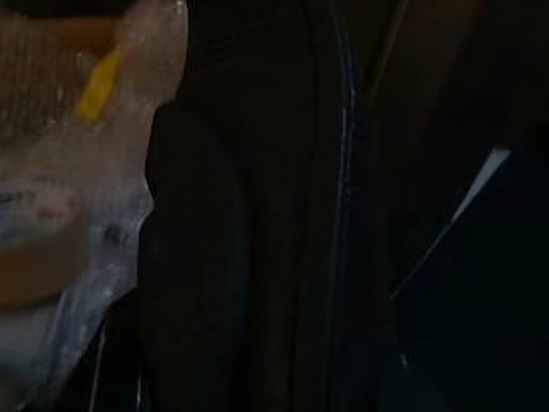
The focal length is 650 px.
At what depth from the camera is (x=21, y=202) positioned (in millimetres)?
290

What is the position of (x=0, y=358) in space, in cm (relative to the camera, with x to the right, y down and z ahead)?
(-11.2, 6.3, 25.6)

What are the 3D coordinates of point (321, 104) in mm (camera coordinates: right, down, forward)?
(6, -13, 86)

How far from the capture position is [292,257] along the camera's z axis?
7.7cm

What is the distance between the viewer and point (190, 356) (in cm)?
7.4

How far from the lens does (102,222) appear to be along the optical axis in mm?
316

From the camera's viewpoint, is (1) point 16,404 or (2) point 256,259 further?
(1) point 16,404

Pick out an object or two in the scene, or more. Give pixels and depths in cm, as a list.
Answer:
- tape roll (5, 238): 27.0 cm
- black upright panel (230, 293): 7.6 cm

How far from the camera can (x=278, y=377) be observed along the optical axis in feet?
0.235

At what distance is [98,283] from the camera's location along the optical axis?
0.954 feet

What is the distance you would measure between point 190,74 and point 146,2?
295 millimetres

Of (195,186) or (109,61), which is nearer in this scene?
(195,186)

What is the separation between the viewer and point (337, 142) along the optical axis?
0.274ft

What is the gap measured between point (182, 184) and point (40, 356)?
0.674ft

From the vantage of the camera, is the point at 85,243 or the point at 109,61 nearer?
the point at 85,243

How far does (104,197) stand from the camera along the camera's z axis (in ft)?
1.074

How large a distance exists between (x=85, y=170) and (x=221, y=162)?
272mm
